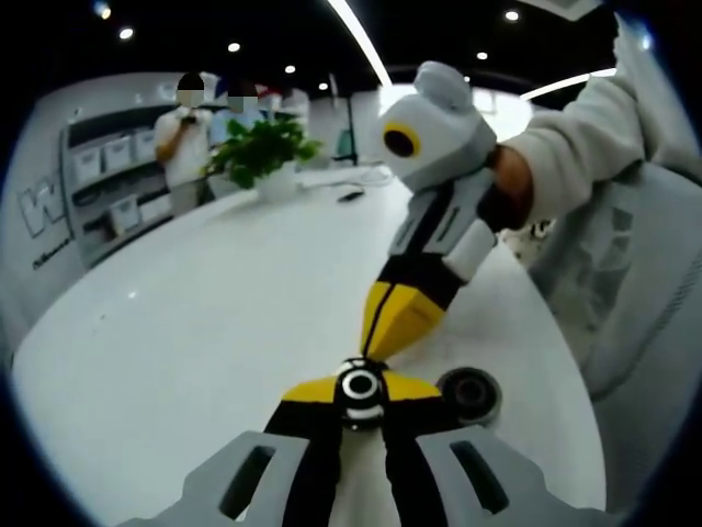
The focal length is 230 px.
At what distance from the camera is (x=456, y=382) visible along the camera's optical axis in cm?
11.3

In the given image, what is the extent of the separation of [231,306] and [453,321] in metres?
0.221

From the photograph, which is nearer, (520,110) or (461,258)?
(461,258)

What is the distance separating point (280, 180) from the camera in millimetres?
696

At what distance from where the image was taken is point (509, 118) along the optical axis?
3399mm

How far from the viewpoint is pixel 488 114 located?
11.673 ft

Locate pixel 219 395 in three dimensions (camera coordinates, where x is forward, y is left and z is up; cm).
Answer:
(12.7, 9.7, -9.0)

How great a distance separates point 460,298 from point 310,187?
86.1cm

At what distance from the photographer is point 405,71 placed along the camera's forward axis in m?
3.553

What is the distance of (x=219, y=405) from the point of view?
12.0 cm

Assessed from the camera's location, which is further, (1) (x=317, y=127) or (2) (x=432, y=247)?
(1) (x=317, y=127)

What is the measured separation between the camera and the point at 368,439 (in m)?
0.104

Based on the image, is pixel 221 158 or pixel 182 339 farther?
pixel 221 158

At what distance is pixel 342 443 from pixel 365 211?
46.4 centimetres

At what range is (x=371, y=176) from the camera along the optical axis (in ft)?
3.447

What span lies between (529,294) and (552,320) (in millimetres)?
44

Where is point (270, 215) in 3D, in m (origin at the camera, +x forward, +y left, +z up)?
(0.565, 0.223, 0.138)

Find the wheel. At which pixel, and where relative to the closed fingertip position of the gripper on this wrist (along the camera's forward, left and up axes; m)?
(360, 387), offset (0.000, 0.001, -0.006)
